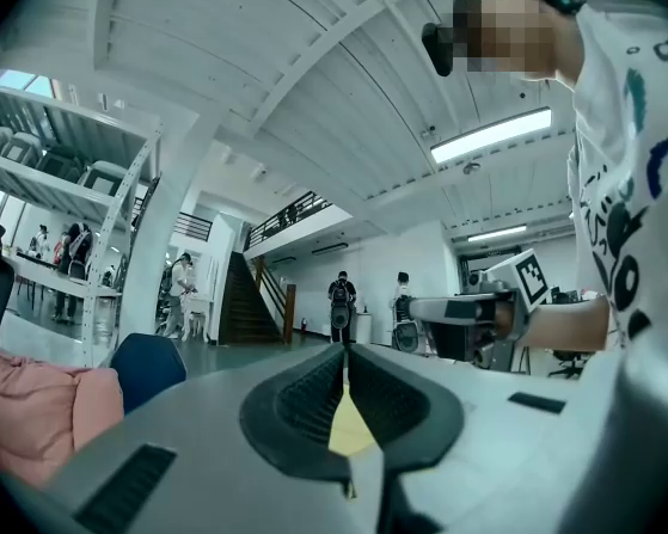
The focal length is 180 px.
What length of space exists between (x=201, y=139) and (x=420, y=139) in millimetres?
2189

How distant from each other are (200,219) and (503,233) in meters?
8.649

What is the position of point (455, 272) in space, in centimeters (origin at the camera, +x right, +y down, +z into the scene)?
(287.1, 16.7, 373.7)

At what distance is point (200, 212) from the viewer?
18.357 feet

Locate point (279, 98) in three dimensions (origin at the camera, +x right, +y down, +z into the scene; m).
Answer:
(-0.493, -1.433, 1.155)

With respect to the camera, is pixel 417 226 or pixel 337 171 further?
pixel 417 226

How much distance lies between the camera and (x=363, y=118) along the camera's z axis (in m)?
1.469

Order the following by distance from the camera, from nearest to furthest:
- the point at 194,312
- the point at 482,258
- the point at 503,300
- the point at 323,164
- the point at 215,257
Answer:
the point at 503,300, the point at 323,164, the point at 194,312, the point at 215,257, the point at 482,258

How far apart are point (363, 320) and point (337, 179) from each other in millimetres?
2636

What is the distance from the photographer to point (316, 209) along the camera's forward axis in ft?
13.689

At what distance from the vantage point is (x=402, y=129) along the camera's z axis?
1.526 m

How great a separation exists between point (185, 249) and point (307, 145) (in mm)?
5842

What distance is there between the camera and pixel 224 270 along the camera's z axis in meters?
3.054

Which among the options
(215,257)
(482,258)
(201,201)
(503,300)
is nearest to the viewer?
(503,300)

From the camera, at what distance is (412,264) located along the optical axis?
335.2 centimetres

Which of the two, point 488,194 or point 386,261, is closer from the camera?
point 488,194

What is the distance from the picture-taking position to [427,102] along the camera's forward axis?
1.161 m

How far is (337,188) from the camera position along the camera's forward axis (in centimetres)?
246.2

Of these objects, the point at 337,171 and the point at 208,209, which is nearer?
the point at 337,171

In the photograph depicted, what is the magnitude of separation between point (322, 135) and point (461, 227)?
353.4cm

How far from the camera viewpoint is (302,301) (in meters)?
5.226

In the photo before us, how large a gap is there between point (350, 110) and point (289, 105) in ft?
1.973

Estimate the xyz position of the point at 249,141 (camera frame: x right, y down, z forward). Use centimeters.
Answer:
(-91.2, -130.9, 156.5)
